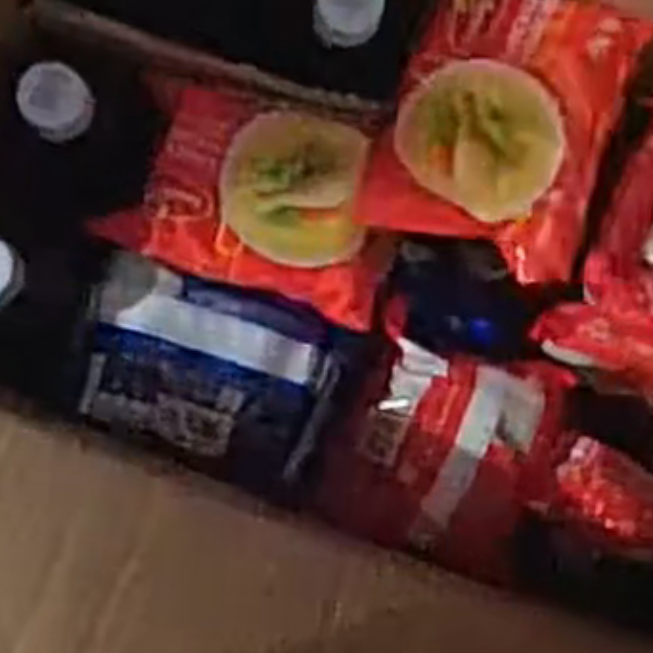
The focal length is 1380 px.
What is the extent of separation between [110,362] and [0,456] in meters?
0.097

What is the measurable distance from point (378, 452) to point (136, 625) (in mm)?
198

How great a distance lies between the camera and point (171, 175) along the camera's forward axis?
610mm

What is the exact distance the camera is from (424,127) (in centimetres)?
61.8

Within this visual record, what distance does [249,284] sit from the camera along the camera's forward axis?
61.2 centimetres

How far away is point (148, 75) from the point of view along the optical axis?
658mm

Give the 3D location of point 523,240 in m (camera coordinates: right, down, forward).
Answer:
(0.088, -0.038, 0.614)

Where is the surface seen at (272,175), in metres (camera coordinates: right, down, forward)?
(-0.024, -0.068, 0.622)

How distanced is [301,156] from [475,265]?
0.117 meters

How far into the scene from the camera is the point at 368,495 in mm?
641

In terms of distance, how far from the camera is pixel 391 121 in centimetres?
63.2

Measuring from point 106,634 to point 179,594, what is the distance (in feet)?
0.105

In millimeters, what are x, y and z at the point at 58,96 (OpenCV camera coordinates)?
(-116, -99, 601)

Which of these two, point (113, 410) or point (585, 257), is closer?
point (113, 410)

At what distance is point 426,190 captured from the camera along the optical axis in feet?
2.056

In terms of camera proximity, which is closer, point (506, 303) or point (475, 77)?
point (475, 77)

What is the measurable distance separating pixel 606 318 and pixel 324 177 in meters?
0.151

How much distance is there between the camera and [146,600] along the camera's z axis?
482 mm

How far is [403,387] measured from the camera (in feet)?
2.109

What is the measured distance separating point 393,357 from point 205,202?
11.5 cm
